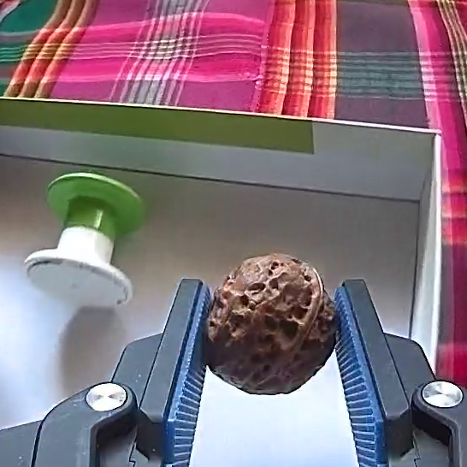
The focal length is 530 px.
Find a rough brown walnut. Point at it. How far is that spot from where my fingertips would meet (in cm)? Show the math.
Where the fingertips would meet: pixel (271, 307), depth ≈ 12.9 cm
Rough brown walnut: pixel (272, 316), depth ≈ 10.6 cm
Forward = object depth - fingertip depth = 10.6 - 12.9 = -2.3 cm
Right of the fingertips ≈ 0.0 cm
Down from the fingertips ≈ -0.4 cm
Straight-line distance = sqrt(forward^2 + right^2 + down^2) = sqrt((-2.3)^2 + 0.0^2 + (-0.4)^2) = 2.3 cm
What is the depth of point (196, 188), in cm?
18.5
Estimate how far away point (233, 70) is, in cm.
22.6
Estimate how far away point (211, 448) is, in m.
0.130
